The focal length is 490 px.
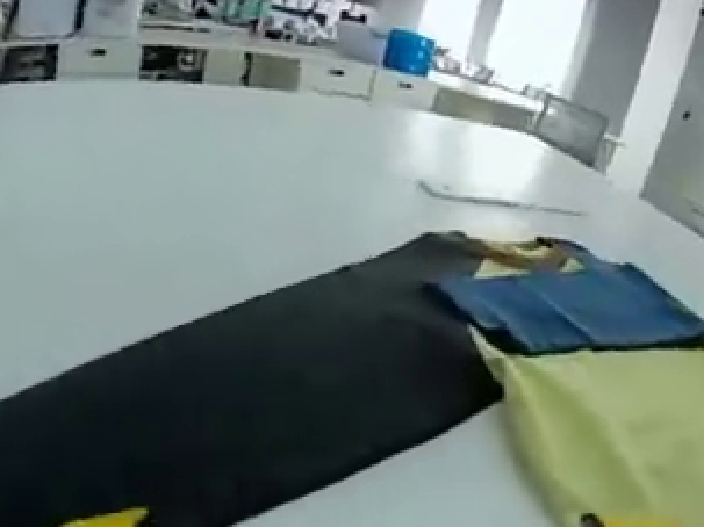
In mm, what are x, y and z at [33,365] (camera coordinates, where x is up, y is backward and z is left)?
(-47, -204, 160)

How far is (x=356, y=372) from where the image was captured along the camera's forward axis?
0.256 m

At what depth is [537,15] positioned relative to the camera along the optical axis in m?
5.438

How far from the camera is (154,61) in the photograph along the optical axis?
4330 millimetres

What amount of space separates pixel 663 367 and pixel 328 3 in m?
6.556

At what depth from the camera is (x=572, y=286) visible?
41.8cm

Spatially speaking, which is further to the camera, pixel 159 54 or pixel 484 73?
pixel 484 73

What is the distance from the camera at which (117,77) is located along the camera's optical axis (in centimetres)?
199.9

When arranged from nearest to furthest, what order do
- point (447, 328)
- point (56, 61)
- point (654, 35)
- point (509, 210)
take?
point (447, 328)
point (509, 210)
point (56, 61)
point (654, 35)

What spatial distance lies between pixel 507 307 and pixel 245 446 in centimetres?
22.7

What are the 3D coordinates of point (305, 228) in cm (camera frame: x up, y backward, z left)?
(2.9, -40.9, 3.9)

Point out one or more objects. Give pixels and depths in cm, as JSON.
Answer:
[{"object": "long dark sheet", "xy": [182, 421], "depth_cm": 19.9}]

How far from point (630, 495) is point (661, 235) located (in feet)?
2.292

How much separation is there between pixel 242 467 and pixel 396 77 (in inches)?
104.02

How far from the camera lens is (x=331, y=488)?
18.7 cm

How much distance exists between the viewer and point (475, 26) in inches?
250.34

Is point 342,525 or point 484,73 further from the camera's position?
point 484,73

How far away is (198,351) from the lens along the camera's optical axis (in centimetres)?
24.3
